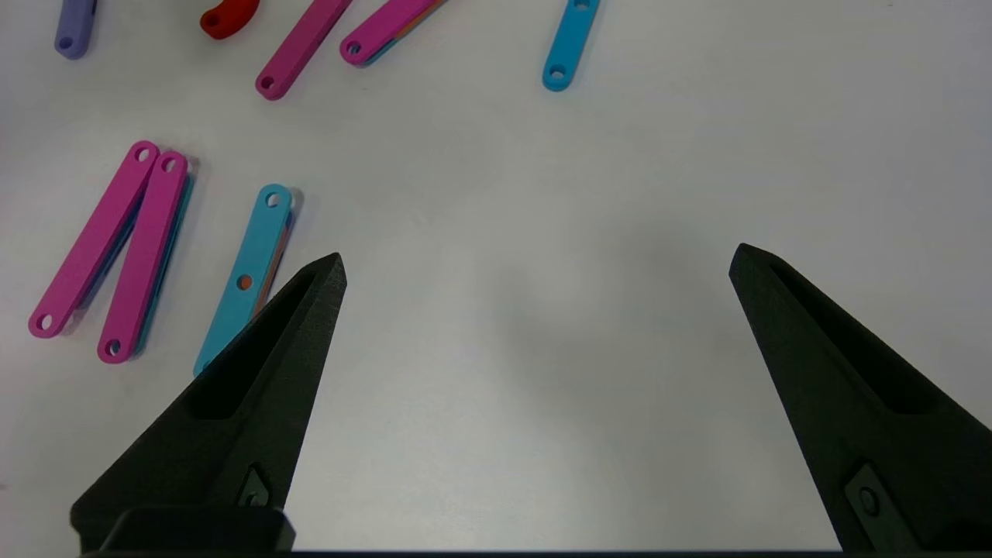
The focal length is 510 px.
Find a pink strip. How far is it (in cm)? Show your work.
Location: (156, 214)
Opposite edges: (112, 362), (175, 152)
Size in the image = √((175 - 112)² + (362 - 152)²) = 219 px
Physical size ≈ 12.8 cm
Depth = focal length · physical size / size in the image = 510 · 12.8 / 219 = 29.8 cm
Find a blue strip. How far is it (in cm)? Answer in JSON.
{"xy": [556, 74], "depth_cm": 30.4}
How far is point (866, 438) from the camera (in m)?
0.08
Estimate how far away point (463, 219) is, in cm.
29.0
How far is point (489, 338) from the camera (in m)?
0.27
